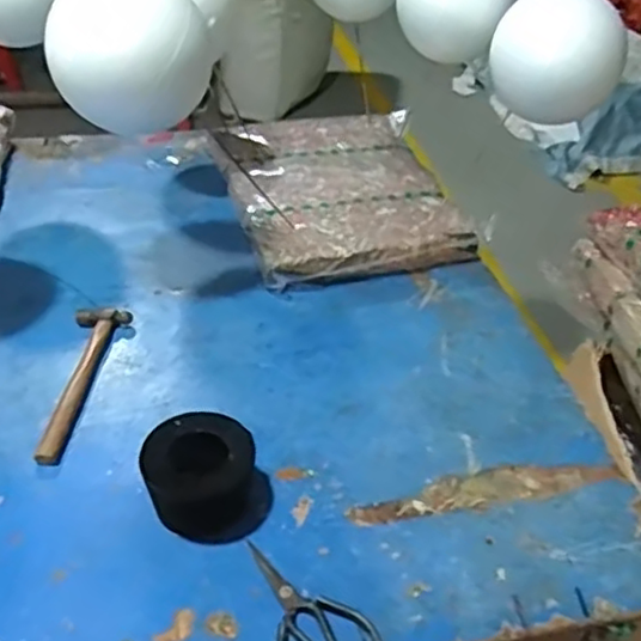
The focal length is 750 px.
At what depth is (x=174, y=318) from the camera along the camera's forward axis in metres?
1.116

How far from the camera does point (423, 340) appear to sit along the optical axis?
109.1 centimetres

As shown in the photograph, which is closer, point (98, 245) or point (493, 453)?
point (493, 453)

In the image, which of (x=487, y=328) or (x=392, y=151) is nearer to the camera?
(x=487, y=328)

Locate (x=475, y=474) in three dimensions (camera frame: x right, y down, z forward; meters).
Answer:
(0.182, 0.180, 0.876)

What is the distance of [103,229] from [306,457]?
674mm

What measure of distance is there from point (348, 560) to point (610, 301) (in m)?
0.588

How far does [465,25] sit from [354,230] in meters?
0.421

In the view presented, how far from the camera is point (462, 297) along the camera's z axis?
118.1 cm

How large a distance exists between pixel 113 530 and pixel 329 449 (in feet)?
0.865

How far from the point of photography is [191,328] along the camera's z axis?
1.097 metres

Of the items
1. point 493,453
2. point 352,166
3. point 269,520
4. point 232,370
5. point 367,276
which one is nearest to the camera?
point 269,520

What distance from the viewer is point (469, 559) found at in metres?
0.780

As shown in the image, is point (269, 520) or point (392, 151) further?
point (392, 151)

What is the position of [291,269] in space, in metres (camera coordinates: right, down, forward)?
(-0.045, -0.079, 1.166)

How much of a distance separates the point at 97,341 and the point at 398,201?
566mm

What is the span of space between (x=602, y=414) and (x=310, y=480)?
1.402 ft

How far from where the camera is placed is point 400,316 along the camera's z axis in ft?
3.726

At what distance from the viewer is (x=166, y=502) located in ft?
2.533

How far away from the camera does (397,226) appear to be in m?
1.243

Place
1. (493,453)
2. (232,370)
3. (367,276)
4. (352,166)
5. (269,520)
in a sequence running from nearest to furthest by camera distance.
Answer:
1. (269,520)
2. (493,453)
3. (232,370)
4. (367,276)
5. (352,166)

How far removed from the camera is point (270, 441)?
35.96 inches

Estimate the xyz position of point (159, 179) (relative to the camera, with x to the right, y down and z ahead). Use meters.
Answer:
(-0.311, -0.272, 1.466)
